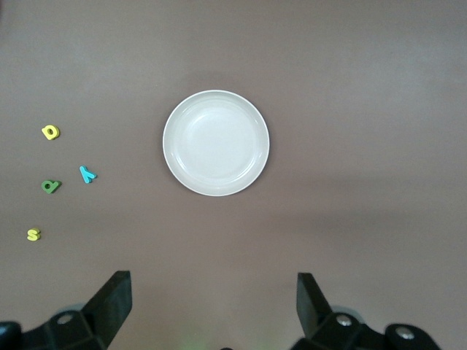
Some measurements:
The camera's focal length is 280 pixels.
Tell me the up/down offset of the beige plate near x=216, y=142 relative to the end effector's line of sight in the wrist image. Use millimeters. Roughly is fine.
79 up
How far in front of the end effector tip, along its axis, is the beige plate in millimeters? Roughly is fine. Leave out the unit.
394
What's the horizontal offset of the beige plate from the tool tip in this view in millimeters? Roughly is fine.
22 left
